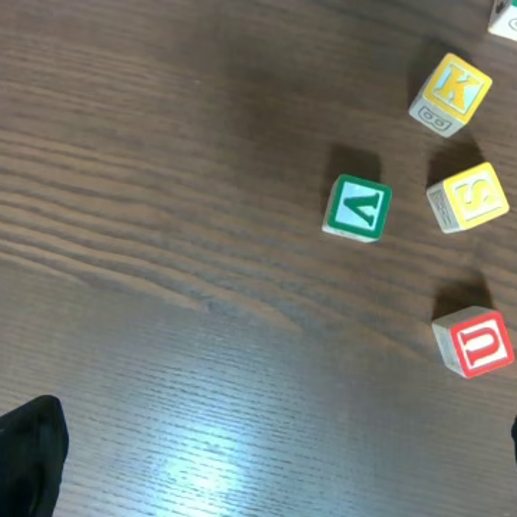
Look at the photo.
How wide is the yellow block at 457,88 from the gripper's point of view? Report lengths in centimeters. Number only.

3.0

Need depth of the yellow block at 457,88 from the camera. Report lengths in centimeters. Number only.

25.8

